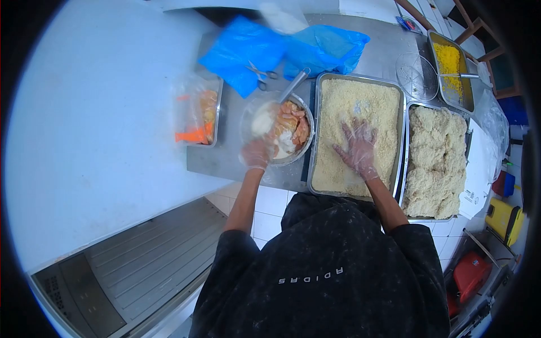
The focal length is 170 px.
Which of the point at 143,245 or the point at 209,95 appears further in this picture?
the point at 143,245

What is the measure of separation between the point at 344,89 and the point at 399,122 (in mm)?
207

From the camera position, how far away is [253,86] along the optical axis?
582 millimetres

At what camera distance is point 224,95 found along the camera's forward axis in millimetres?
651

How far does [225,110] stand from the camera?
2.163ft

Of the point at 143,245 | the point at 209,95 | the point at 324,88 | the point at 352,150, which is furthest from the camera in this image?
the point at 143,245

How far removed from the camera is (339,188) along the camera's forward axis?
0.527 m

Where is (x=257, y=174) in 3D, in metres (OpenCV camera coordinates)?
(-0.035, 0.004, 0.461)

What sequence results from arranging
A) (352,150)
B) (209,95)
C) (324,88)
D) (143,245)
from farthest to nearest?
(143,245)
(209,95)
(324,88)
(352,150)

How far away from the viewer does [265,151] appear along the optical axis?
1.655 feet

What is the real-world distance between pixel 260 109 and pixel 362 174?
0.377 metres

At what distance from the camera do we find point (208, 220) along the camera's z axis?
1.521 m

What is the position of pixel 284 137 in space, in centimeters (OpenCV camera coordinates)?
(4.2, -10.9, 52.4)

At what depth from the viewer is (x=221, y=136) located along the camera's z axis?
68.0 centimetres

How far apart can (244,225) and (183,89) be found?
0.581 m

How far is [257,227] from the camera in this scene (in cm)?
163.2

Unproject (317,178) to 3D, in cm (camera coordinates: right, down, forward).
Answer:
(15.2, 2.0, 54.2)

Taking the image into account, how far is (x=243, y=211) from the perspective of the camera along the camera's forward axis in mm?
407

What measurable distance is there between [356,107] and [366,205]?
30.3 cm

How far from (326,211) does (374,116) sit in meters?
0.333

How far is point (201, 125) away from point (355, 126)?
1.795 ft

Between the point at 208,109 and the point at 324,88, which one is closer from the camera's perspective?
the point at 324,88
